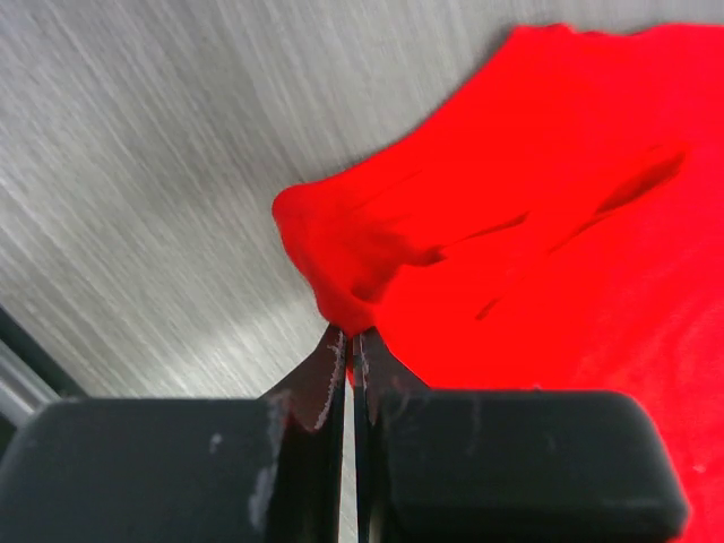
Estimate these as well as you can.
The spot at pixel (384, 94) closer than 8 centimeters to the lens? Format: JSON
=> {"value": false}
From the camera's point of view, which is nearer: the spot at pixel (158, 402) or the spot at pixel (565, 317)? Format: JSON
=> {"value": "spot at pixel (158, 402)"}
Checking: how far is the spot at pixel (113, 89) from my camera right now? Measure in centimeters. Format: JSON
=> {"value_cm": 16.8}
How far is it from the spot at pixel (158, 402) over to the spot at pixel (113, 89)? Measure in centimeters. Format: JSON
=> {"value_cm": 17.5}
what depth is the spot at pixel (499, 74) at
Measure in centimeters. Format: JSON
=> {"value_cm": 21.6}
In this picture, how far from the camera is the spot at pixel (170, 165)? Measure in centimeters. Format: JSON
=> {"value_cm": 18.2}
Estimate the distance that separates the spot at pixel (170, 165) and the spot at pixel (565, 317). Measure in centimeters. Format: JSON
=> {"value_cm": 23.2}
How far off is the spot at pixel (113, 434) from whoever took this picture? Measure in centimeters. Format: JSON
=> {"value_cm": 3.2}
